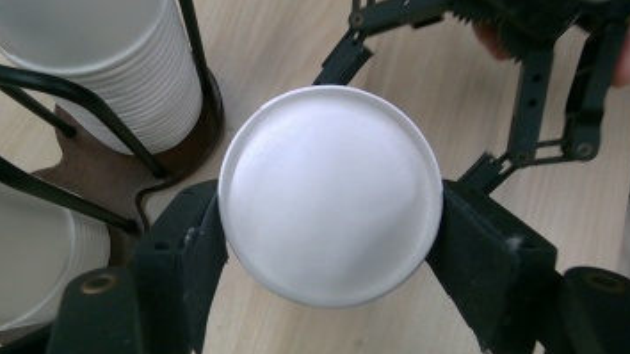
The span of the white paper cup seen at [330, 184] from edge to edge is 5.2 cm.
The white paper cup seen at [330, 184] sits 9.0 cm from the camera.
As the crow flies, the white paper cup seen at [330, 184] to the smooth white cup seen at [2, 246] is 13.1 cm.
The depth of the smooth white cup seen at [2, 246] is 14.3 cm.
